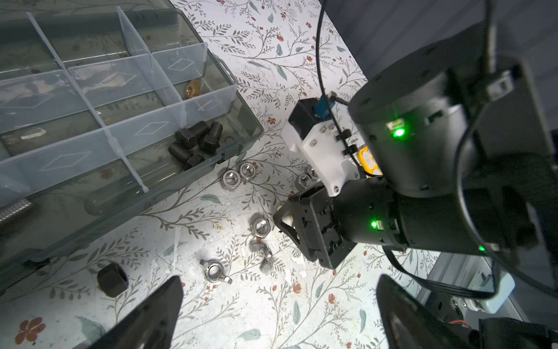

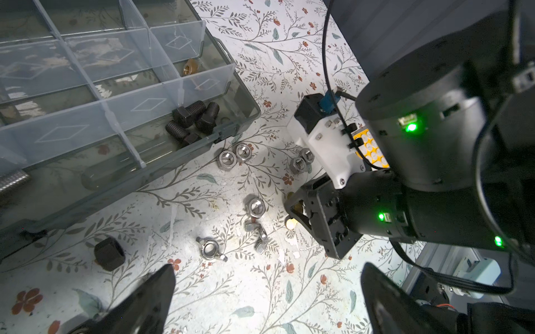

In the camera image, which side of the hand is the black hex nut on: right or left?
left

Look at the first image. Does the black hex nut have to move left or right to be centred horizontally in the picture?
right

